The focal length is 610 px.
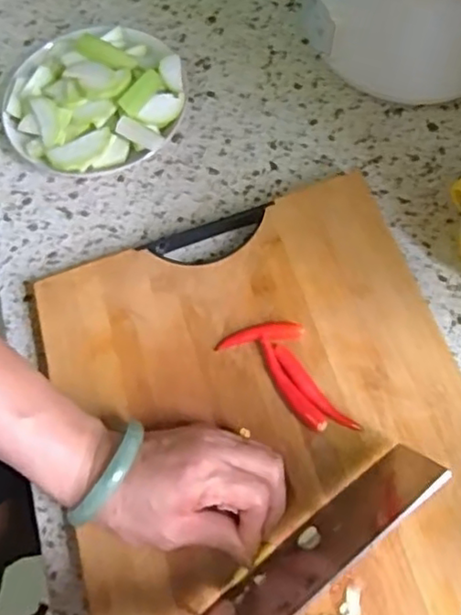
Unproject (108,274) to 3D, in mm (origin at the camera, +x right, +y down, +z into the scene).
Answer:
(-97, -35, 525)

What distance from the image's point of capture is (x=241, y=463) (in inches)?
17.08

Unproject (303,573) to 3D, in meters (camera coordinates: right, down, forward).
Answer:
(0.052, 0.161, 0.449)

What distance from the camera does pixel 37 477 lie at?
0.425 metres

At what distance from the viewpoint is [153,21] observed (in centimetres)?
62.3

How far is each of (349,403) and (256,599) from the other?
134 mm

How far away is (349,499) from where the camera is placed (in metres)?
0.465

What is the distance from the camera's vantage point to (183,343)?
1.650 ft

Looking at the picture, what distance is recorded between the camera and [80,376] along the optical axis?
0.501 m

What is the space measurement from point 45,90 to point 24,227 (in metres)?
0.128

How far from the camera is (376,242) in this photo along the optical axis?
1.672ft

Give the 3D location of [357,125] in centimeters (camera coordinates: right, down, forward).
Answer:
(12.6, -18.1, 56.6)

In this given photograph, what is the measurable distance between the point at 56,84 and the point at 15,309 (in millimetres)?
203

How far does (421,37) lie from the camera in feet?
1.527

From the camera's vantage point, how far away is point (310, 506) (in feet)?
1.520
